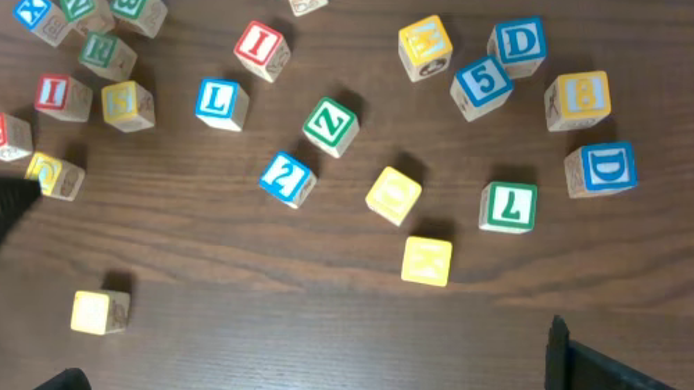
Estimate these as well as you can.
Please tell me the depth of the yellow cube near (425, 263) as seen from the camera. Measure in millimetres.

307

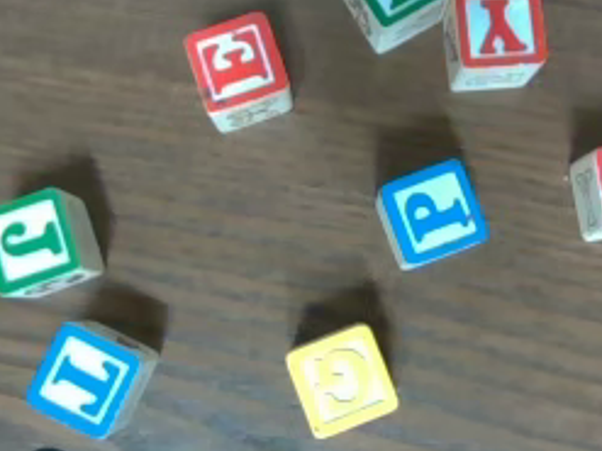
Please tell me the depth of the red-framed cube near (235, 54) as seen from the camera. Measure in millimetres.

275

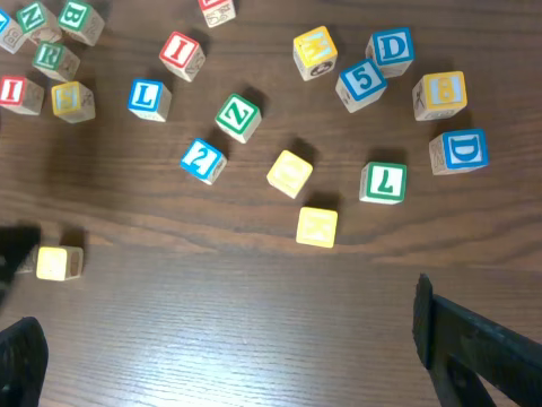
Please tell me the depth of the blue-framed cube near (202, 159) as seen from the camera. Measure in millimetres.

330

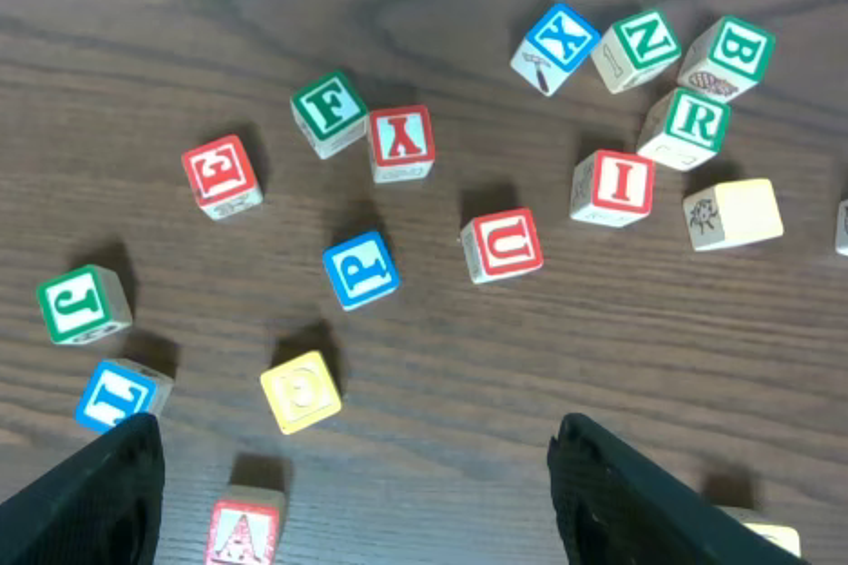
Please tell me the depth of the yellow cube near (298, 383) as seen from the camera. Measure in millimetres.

275

